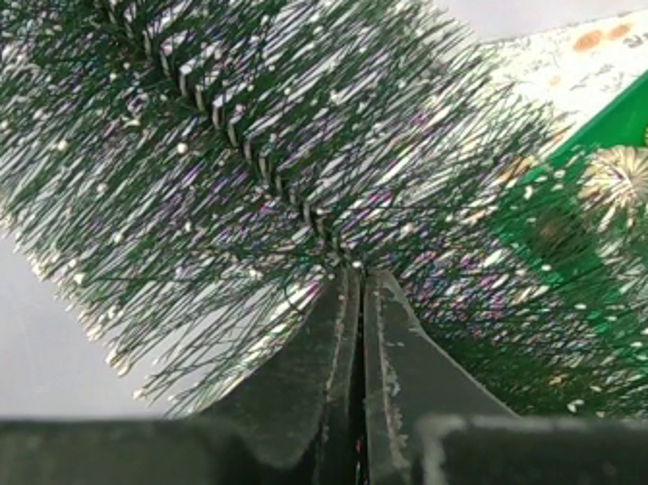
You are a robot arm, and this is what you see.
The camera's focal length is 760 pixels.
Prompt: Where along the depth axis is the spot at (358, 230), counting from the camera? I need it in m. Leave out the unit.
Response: 0.156

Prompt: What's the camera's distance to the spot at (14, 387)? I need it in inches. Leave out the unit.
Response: 32.9

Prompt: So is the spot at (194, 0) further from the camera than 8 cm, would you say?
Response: Yes.

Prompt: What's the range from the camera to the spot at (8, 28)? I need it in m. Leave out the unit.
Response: 0.157

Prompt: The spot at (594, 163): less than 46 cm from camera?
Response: No.

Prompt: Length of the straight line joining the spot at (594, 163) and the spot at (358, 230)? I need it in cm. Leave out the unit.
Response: 47.0

